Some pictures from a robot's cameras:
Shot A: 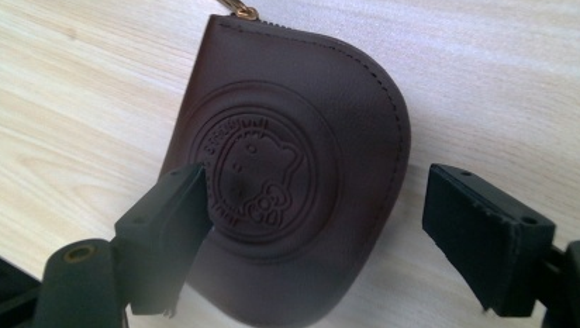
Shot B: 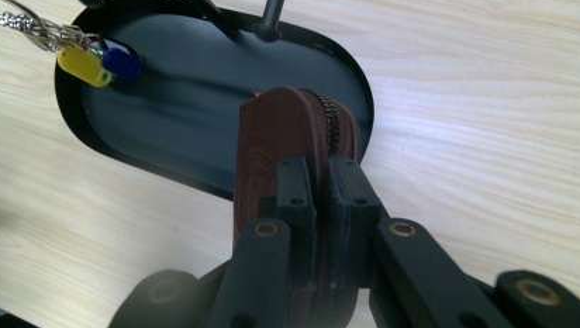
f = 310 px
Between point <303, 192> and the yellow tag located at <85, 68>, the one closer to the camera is point <303, 192>.
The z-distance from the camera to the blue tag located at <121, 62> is 26.0 centimetres.
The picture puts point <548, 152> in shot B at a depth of 24.0 centimetres.
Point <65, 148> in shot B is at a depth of 31.4 centimetres.
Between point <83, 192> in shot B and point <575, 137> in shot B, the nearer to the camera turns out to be point <575, 137> in shot B.
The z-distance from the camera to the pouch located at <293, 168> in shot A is 10.3 centimetres.
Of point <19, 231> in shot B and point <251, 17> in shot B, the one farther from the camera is point <19, 231> in shot B.
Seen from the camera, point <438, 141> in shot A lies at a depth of 11.3 centimetres.
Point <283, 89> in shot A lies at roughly 10.1 centimetres from the camera.
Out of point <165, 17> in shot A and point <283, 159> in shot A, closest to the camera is point <283, 159> in shot A.
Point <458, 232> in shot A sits 7.9 centimetres from the camera.
